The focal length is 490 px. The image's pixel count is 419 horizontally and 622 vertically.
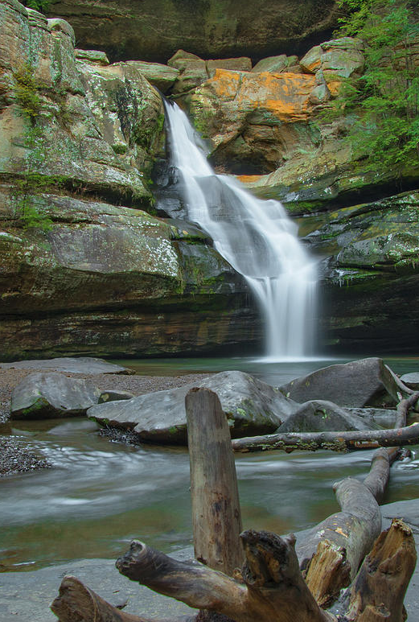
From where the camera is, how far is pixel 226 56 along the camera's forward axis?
76.5 ft

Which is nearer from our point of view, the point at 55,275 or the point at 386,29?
the point at 55,275

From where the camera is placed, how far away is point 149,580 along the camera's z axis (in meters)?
1.08

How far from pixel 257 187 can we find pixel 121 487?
1549cm

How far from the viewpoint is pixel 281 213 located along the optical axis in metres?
16.4

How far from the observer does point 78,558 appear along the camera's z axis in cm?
255

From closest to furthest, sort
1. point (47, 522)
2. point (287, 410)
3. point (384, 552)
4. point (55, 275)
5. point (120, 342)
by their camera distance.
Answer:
point (384, 552) → point (47, 522) → point (287, 410) → point (55, 275) → point (120, 342)

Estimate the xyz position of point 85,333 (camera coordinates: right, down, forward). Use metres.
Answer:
(-3.38, 0.61, 13.39)

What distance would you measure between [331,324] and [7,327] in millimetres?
9043

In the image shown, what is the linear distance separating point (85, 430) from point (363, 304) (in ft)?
34.2

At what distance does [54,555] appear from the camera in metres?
2.61

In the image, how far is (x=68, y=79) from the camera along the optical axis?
14.2 meters

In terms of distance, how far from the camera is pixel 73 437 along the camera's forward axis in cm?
534

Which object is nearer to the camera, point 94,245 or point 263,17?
point 94,245

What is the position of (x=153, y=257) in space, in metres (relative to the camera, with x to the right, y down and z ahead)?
(-1.46, -1.38, 12.66)

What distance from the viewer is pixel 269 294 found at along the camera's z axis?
1402cm

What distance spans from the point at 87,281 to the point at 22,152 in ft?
12.3

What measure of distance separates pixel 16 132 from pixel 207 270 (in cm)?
610

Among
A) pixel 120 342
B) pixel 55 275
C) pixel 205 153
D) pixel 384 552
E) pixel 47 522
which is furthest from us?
pixel 205 153

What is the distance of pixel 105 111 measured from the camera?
15.9m

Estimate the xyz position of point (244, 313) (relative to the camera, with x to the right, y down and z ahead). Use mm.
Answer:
(1013, 68, 14199)

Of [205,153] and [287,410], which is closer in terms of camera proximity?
[287,410]

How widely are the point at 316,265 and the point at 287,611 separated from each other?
1356 centimetres
